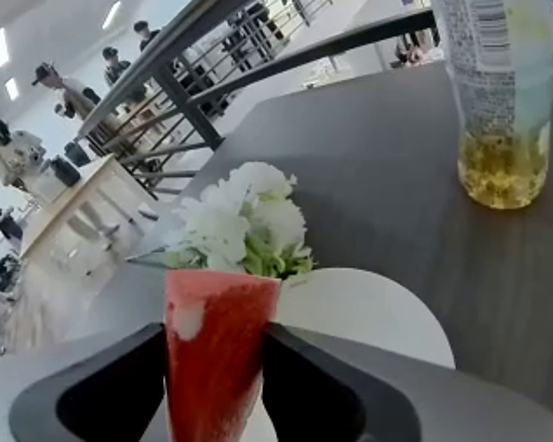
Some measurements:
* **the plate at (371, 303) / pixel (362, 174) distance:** 13 cm.
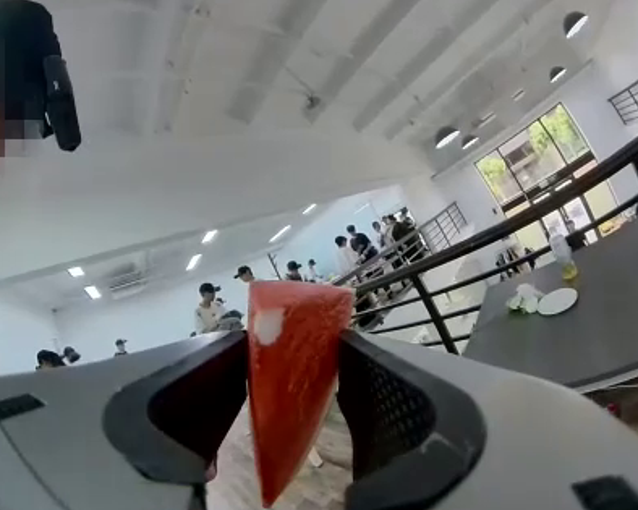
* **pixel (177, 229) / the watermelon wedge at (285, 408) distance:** 246 cm.
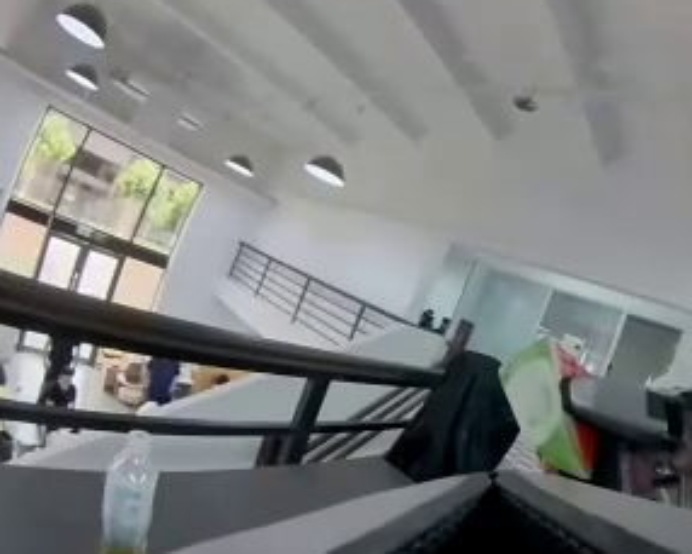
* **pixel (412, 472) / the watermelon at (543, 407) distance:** 102 cm.
